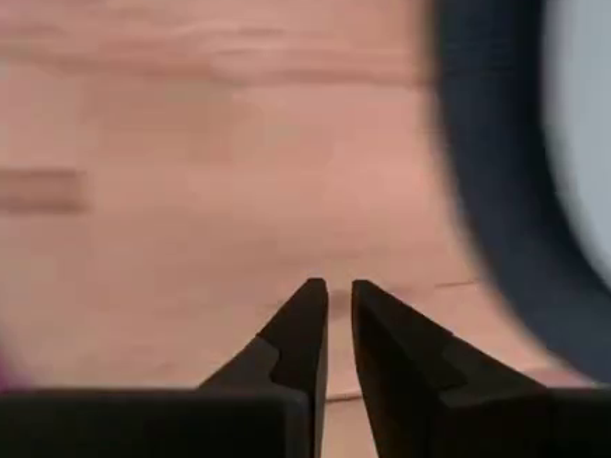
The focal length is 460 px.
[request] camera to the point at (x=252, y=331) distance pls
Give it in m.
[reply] It's about 0.164 meters away.
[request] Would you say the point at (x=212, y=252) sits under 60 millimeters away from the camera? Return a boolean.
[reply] false
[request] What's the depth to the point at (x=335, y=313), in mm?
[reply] Its depth is about 172 millimeters.
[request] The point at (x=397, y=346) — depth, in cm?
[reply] About 7.5 centimeters from the camera.
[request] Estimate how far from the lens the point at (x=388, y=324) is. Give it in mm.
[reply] It's 81 millimeters away.
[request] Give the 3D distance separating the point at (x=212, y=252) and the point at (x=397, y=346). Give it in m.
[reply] Straight line: 0.091 meters.
